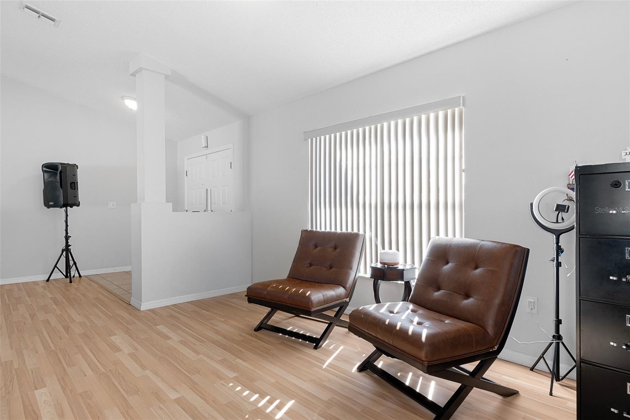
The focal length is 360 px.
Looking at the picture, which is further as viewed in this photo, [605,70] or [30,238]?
[30,238]

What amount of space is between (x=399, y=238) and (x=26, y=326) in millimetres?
3602

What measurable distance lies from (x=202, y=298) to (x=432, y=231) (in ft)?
9.49

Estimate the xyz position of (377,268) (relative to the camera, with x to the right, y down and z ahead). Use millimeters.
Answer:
(515, 489, 2975)

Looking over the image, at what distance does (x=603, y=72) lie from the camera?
2232 millimetres

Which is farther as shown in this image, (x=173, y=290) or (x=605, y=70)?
(x=173, y=290)

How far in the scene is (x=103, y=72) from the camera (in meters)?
4.57

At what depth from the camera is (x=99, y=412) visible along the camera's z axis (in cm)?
192

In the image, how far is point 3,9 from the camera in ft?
11.4

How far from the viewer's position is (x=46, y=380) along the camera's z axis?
89.9 inches

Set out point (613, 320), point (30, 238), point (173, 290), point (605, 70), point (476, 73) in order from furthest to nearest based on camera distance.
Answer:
point (30, 238)
point (173, 290)
point (476, 73)
point (605, 70)
point (613, 320)

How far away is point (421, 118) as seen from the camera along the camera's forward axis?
318cm

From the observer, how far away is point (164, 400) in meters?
2.05

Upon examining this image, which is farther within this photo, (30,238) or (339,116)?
(30,238)

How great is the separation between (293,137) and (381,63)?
1514mm

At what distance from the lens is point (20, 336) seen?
3088 mm

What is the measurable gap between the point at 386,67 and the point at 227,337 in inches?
112

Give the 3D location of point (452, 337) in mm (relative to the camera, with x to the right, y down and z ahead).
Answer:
(699, 649, 1819)

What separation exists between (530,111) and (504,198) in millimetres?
635

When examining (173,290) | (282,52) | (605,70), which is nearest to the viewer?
(605,70)

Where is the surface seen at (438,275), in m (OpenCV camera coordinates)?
(0.83, 0.44, 2.41)

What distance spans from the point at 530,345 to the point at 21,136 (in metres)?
6.97

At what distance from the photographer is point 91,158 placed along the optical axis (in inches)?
240
